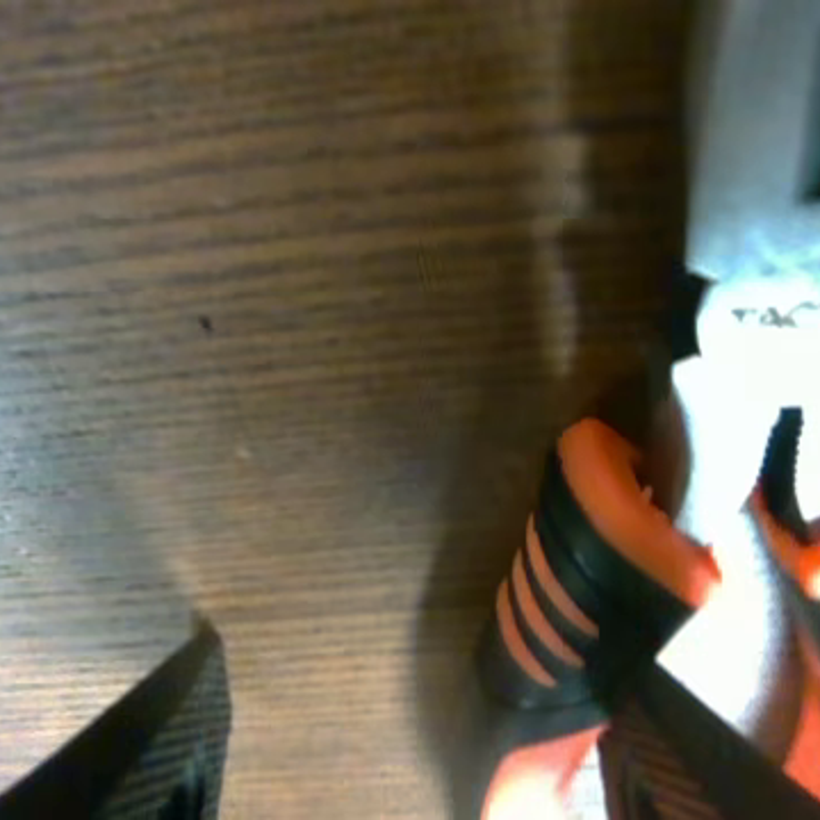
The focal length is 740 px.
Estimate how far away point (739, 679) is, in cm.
9.8
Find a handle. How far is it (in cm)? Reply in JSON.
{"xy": [611, 579], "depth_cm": 6.9}
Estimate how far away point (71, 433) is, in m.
0.077
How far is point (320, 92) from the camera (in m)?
0.059
